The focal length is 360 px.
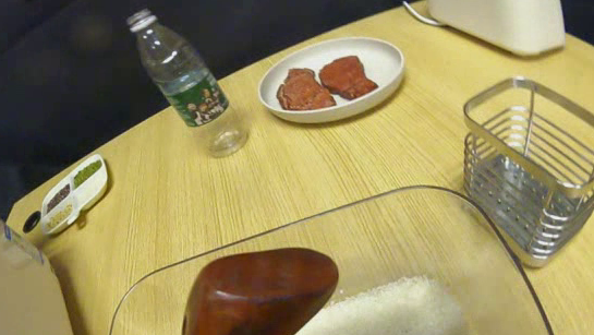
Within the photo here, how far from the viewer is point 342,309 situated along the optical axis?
0.800ft

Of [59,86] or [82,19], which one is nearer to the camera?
[82,19]

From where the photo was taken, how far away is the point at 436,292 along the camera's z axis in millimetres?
230

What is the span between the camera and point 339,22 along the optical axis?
725 mm

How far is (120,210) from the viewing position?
449 mm

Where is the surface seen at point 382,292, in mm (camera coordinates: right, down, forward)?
(69, 104, 245)

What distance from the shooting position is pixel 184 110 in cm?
39.7

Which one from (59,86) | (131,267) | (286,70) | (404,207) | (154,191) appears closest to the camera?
(404,207)

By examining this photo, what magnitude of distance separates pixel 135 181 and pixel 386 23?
0.556 metres

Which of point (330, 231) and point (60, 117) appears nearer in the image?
point (330, 231)

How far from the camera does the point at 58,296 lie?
0.937ft

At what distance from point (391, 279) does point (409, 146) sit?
162mm

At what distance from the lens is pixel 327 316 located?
0.788 feet

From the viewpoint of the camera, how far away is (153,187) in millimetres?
463

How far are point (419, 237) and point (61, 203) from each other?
0.571 m

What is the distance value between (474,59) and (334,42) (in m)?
0.220

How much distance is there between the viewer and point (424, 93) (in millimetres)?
409

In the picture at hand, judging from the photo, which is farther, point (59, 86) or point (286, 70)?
point (59, 86)

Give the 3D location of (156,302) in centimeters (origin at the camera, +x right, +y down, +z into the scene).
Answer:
(-13.5, 15.1, 30.0)

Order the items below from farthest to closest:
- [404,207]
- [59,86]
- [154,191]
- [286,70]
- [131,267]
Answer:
[59,86], [286,70], [154,191], [131,267], [404,207]

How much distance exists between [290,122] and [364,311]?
297mm

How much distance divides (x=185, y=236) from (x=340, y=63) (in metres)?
0.347

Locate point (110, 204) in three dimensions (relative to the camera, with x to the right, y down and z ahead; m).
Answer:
(-0.280, 0.060, 0.472)
